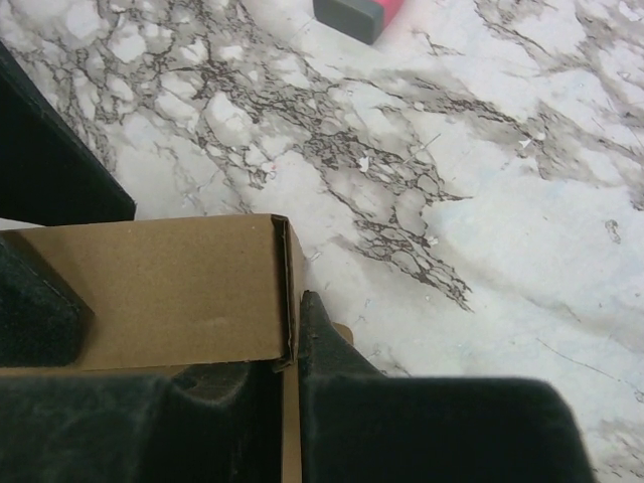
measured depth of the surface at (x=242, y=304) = 8.5 cm
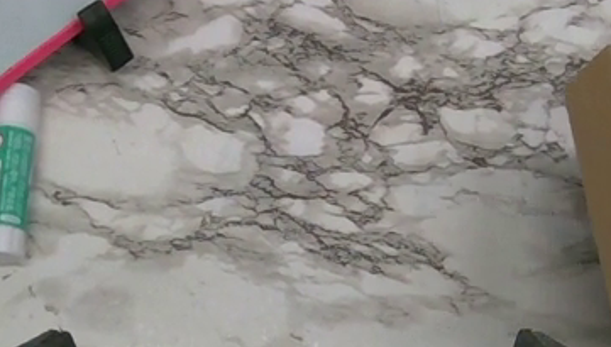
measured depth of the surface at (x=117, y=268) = 33.6 cm
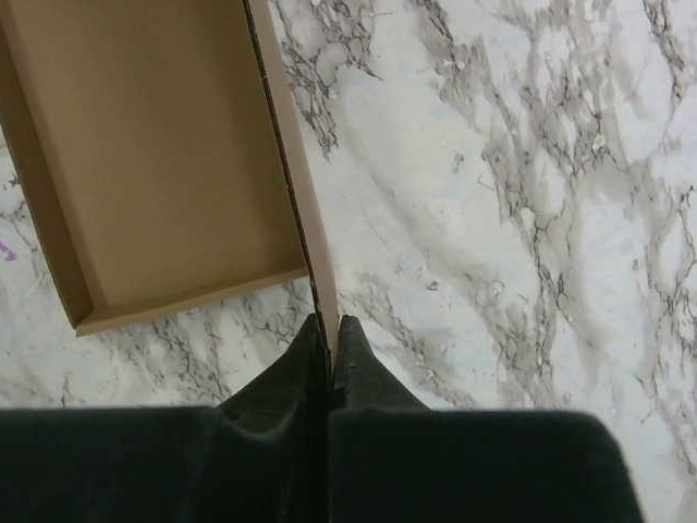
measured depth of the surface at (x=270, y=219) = 27.1 cm
